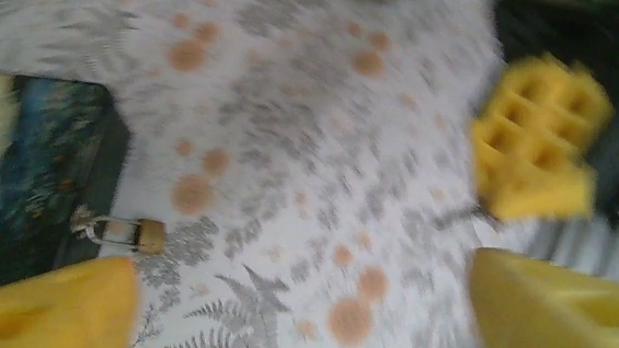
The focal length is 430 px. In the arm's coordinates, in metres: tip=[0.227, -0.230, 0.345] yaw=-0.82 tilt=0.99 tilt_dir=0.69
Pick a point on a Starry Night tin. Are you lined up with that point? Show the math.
Starry Night tin: at (7, 167)
Where the gripper would land if it went straight down: (268, 344)
Gap right in the picture ≈ -0.217 m
Gap up in the picture ≈ 0.125 m
Picture right, in the arm's axes = (cos(yaw), sin(yaw)) = (cos(-0.82), sin(-0.82)) = (0.682, -0.731)
Picture up, in the arm's axes = (-sin(yaw), cos(yaw)) = (0.731, 0.682)
Move = gap right * picture right + gap up * picture up = -0.217 * (0.682, -0.731) + 0.125 * (0.731, 0.682) = (-0.057, 0.244) m
New position = tip + move = (0.227, -0.230) + (-0.057, 0.244) = (0.170, 0.014) m
Length of the move = sqrt((-0.057)^2 + 0.244^2) = 0.251 m
Lined up (within 0.02 m)? 0.251 >= 0.02, so no
